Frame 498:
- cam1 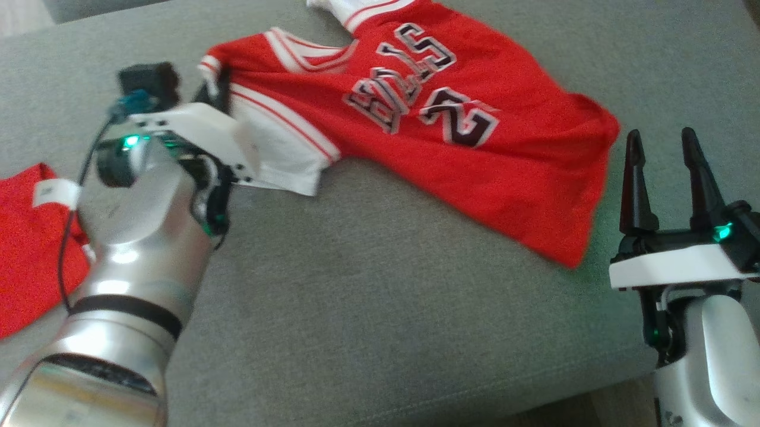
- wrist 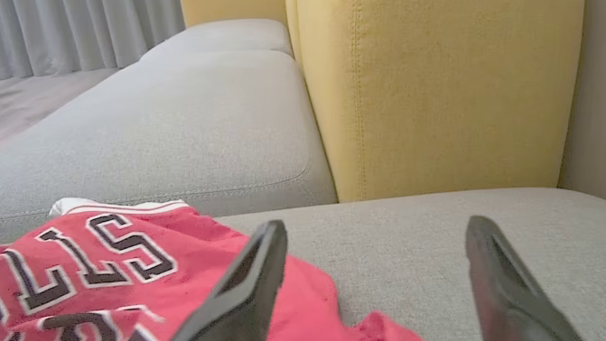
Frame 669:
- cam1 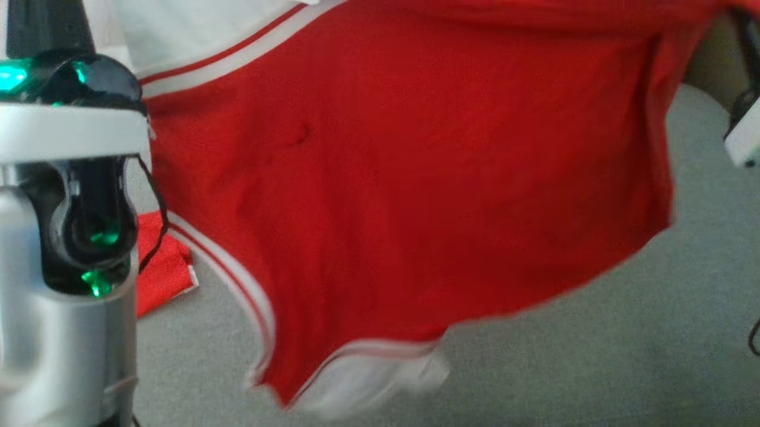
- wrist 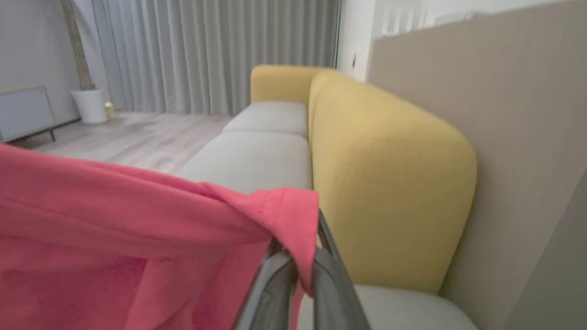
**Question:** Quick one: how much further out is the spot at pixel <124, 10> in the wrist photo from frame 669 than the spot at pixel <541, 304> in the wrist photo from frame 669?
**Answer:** About 305.1 cm.

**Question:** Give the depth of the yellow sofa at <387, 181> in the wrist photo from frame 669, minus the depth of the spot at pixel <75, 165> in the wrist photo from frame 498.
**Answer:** -13.4 cm.

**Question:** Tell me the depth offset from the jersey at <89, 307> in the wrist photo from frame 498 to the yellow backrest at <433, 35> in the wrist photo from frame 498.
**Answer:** About 21.9 cm.

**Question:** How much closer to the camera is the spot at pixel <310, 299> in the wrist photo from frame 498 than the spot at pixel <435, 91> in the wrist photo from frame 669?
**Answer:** 56.5 cm.

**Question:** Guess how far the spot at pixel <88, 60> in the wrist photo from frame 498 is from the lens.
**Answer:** About 370.7 cm.

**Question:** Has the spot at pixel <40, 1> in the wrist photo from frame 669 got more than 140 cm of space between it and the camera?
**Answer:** Yes.

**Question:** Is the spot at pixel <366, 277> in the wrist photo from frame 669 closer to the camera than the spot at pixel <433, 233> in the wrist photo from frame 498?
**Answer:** No.

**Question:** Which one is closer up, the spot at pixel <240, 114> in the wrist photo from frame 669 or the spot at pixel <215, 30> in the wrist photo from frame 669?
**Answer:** The spot at pixel <240, 114> in the wrist photo from frame 669.

